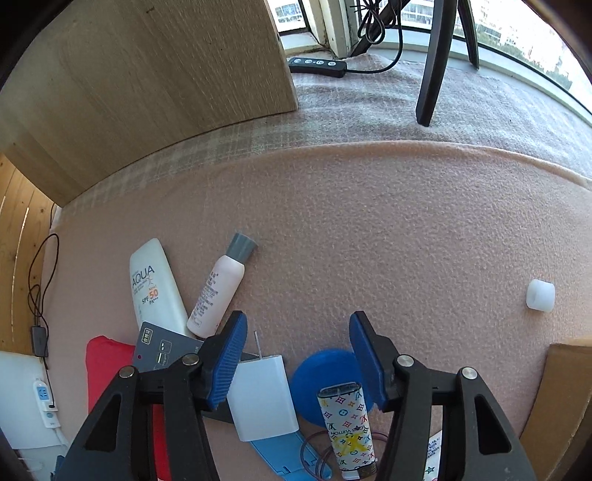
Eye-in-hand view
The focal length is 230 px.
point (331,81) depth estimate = 18.2 cm
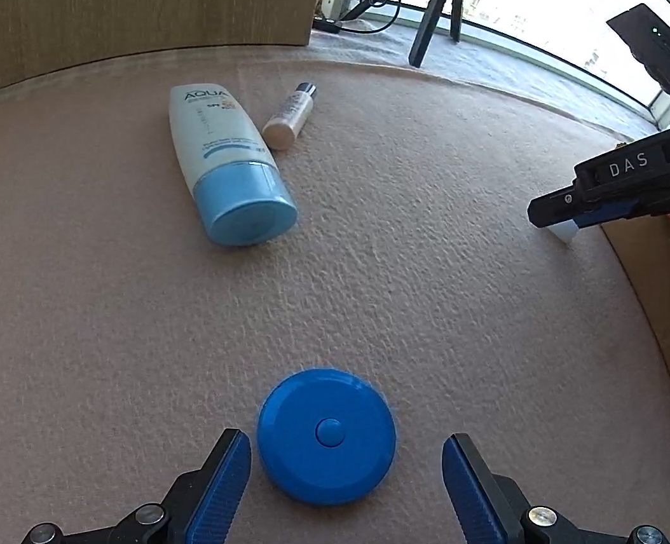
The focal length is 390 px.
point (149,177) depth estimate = 20.0 cm
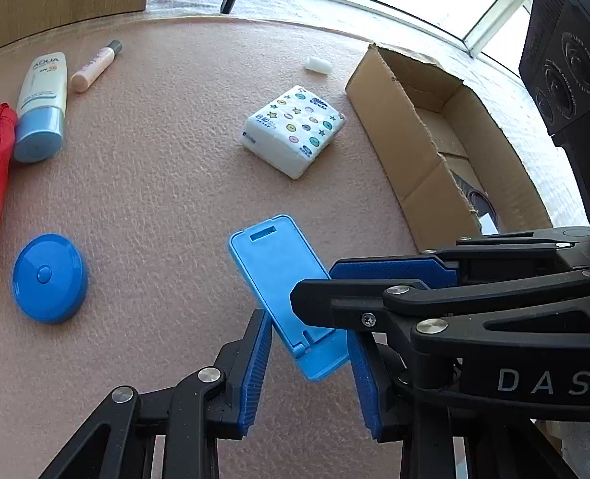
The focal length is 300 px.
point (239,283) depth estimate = 16.9 cm
